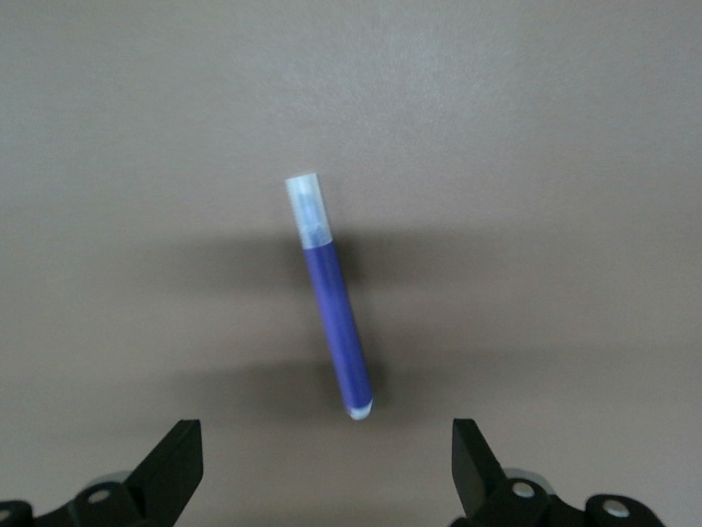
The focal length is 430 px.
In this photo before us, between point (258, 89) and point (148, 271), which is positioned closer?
point (258, 89)

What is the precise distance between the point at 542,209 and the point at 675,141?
7.0 centimetres

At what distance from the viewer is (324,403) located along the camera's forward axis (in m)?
0.239

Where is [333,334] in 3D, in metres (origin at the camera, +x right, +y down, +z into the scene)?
(-0.011, 0.035, 0.223)

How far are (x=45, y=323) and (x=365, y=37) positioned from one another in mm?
220

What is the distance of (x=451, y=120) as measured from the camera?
0.664 feet

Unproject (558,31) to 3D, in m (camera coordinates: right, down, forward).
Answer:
(0.094, -0.109, 0.193)

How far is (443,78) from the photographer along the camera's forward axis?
0.198 metres

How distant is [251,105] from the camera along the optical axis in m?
0.200

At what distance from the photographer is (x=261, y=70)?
0.644ft

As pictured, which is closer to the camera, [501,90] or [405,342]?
[501,90]

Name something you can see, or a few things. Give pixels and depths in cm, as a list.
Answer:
- dark purple pen (335, 318): 22.1 cm

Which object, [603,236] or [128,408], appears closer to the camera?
[603,236]

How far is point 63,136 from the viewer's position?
0.202 metres

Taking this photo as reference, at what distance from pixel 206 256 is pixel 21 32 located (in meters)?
0.128

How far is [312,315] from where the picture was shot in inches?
8.91

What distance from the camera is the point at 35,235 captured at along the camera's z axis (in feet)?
0.702

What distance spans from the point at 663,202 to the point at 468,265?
10.2 centimetres
